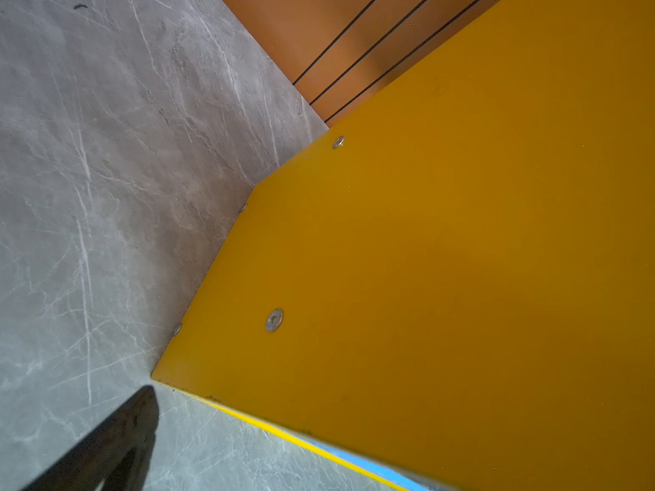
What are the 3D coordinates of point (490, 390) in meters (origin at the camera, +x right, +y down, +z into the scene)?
(0.033, 0.028, 0.062)

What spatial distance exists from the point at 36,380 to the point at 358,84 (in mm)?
445

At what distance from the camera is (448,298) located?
0.261 ft

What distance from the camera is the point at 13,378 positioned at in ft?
0.487

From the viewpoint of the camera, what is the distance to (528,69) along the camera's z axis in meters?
0.111

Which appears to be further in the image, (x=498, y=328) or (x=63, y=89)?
(x=63, y=89)

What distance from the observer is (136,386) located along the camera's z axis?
0.192 metres

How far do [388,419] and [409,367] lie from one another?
0.013m

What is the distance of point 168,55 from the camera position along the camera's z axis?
0.878 feet

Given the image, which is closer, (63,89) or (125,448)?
(125,448)

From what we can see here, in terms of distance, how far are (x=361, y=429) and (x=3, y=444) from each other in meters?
0.212

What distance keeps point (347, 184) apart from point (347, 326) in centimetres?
8.2

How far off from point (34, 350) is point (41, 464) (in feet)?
0.204

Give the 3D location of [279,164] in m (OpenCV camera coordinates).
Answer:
(-0.063, -0.095, 0.349)

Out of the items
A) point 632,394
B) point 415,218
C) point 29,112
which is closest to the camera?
point 632,394

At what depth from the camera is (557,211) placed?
7.4 cm

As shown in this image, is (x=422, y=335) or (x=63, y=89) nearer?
(x=422, y=335)

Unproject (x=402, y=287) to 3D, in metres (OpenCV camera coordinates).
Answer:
(0.022, 0.012, 0.091)

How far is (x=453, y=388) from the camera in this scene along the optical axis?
2.62 inches

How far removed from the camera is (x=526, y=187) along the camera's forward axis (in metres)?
0.083

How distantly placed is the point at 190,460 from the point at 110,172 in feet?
0.726

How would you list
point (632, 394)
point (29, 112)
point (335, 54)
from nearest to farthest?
point (632, 394) → point (29, 112) → point (335, 54)

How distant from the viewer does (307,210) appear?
0.563ft
